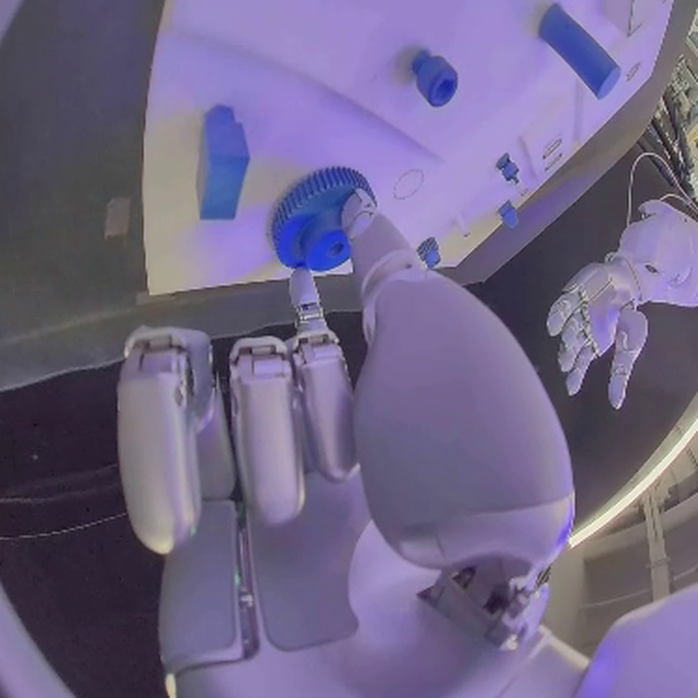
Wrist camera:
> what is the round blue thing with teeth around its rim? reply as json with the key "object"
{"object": "gear"}
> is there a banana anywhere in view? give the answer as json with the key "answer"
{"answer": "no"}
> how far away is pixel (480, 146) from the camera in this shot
5.4 in.
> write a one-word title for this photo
robotics
